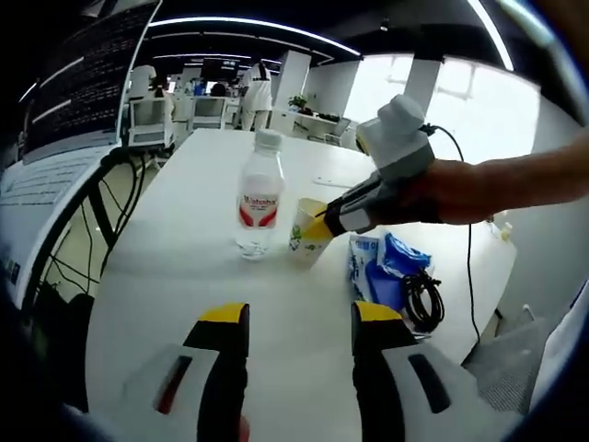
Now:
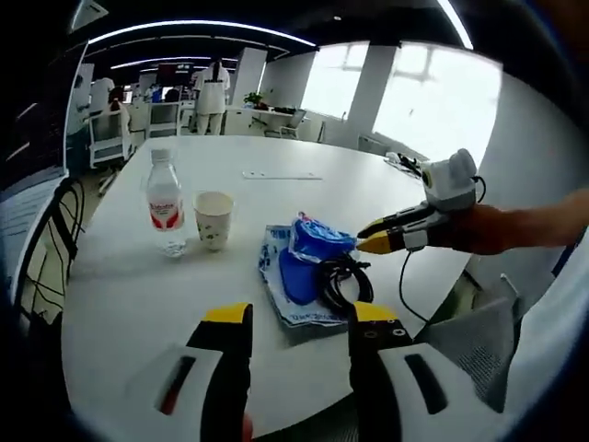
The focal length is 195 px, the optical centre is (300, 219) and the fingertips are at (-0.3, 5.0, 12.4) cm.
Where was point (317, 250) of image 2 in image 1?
[401, 265]
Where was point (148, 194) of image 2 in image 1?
[243, 185]
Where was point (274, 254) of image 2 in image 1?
[361, 265]
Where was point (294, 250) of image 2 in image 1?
[383, 264]
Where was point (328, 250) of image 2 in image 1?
[409, 265]
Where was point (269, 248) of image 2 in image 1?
[356, 259]
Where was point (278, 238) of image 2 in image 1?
[362, 250]
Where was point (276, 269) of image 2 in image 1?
[364, 281]
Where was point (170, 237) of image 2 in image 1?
[256, 236]
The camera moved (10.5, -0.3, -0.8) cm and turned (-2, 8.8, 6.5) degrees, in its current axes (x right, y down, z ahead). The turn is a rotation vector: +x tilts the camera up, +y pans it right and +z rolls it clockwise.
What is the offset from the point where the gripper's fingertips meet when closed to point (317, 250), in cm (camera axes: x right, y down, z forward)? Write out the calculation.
Same point in image 1: (401, 265)
Lens distortion: too large to triangulate
Depth by eye ≈ 33.7 cm
Right of the camera = (x − centre x) × depth ÷ focal length = (317 − 300) × 33.7 ÷ 195 = 2.9 cm
Down from the camera = (y − centre y) × depth ÷ focal length = (250 − 219) × 33.7 ÷ 195 = 5.4 cm
From the fingertips = (right, down, depth) − fingertips = (2.9, 5.4, 33.7) − (-0.3, 5.0, 12.4) = (3.2, 0.4, 21.3) cm
If I closed now, would that point be between the fingertips? no
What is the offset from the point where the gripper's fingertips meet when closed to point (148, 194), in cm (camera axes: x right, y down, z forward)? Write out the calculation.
Same point in image 1: (243, 185)
Lens distortion: too large to triangulate
Depth by eye ≈ 19.7 cm
Right of the camera ≈ -20.0 cm
Down from the camera ≈ -3.3 cm
From the fingertips = (right, down, depth) − fingertips = (-20.0, -3.3, 19.7) − (-0.3, 5.0, 12.4) = (-19.7, -8.3, 7.3) cm
If I closed now, would that point be between the fingertips? no
